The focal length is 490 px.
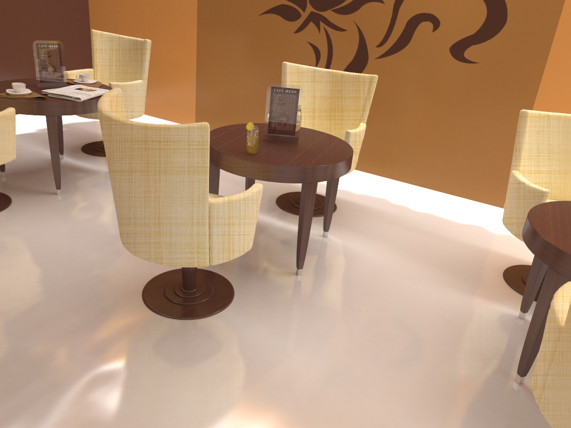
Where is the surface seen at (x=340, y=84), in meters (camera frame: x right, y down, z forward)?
(0.42, -0.99, 3.77)

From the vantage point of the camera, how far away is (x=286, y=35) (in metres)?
4.36

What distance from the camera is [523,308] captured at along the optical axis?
2653 mm

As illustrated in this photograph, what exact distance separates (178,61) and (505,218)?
3575 mm

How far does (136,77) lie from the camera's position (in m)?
4.57

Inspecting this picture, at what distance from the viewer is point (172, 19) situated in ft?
16.2

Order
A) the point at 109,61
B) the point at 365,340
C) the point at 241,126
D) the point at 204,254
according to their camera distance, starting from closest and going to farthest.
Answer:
the point at 204,254 < the point at 365,340 < the point at 241,126 < the point at 109,61

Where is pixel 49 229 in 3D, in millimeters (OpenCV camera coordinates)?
(-1481, 96, 3109)

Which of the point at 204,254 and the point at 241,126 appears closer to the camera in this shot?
the point at 204,254

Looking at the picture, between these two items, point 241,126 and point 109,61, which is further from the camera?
point 109,61

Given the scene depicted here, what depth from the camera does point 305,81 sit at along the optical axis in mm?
3801

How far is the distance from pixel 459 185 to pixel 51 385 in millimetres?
3245

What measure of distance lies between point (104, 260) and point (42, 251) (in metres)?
0.38

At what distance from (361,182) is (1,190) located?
287 cm

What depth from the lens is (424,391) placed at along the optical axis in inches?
83.0

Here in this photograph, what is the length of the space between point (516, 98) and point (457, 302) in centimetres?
173

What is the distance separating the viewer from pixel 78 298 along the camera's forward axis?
2482 mm

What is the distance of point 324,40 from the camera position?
420 cm

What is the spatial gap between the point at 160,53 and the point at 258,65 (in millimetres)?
1206

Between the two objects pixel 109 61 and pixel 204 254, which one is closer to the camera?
pixel 204 254

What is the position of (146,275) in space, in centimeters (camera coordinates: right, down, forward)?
(-76, 34, 273)

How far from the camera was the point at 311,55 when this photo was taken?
430cm

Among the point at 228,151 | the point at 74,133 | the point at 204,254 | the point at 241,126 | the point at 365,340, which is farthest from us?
the point at 74,133
